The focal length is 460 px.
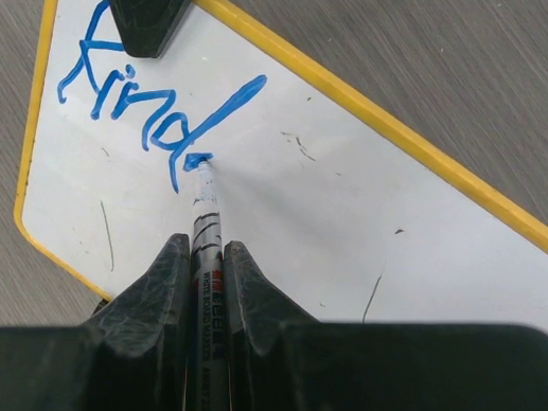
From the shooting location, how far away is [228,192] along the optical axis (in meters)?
0.20

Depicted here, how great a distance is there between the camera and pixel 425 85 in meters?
0.36

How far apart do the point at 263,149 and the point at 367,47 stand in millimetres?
220

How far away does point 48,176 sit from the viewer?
0.23m

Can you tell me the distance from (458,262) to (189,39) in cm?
12.8

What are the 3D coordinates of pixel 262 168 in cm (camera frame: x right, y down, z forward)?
(-0.5, -1.5, 18.4)

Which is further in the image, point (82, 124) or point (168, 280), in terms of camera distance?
point (82, 124)

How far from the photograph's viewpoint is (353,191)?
0.18 m

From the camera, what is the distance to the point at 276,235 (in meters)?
0.20

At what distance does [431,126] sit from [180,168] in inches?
9.18

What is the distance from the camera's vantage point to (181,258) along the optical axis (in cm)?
12.3

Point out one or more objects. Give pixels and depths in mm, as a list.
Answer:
- whiteboard marker (206,213): 154 mm

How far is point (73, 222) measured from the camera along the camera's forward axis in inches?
9.91

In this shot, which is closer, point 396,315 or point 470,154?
point 396,315

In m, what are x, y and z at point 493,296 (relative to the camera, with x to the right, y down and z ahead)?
(0.081, 0.034, 0.183)

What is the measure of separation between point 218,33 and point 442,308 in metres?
0.14

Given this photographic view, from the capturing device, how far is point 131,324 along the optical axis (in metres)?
0.08

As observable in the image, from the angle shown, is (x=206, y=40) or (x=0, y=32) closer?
(x=206, y=40)
